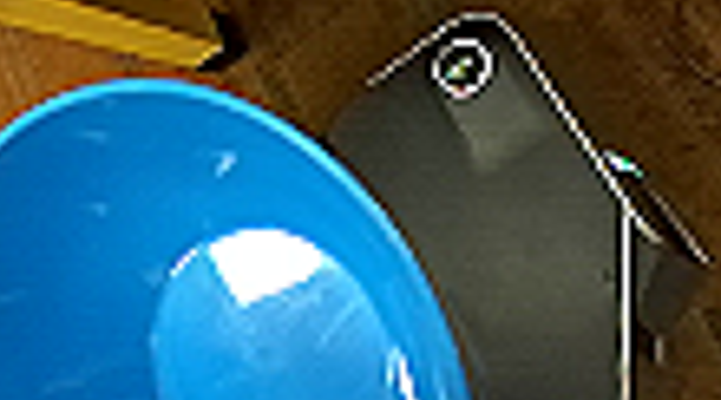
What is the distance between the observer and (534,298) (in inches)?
20.32

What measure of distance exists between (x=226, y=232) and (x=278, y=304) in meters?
0.030

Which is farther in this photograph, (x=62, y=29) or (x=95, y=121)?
(x=62, y=29)

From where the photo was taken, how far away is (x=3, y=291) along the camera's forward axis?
0.578 feet

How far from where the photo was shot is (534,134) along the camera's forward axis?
527 mm

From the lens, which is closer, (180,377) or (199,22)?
(180,377)

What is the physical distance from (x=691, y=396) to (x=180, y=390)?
748 millimetres

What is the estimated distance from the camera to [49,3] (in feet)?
2.426

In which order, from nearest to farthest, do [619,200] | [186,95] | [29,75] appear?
[186,95] < [619,200] < [29,75]

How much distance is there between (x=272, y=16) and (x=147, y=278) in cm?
89.5

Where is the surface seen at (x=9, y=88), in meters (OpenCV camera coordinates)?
(-0.827, -0.264, 1.403)

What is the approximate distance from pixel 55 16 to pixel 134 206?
0.714 metres

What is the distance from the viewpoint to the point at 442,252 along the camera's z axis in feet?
1.866

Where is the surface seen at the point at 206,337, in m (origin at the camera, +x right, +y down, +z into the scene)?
(-0.051, 0.046, 0.199)

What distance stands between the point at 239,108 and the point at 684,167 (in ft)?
2.366

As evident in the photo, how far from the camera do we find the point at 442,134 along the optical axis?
578mm

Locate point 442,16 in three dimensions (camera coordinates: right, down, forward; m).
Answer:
(0.121, -0.272, 0.873)

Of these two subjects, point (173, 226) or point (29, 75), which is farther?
point (29, 75)

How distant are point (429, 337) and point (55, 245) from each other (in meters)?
0.118

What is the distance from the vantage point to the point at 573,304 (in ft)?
1.632

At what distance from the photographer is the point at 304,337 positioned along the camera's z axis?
18.7cm

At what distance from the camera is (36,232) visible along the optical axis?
17.5cm

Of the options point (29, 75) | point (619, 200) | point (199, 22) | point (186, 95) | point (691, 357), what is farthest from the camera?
point (29, 75)
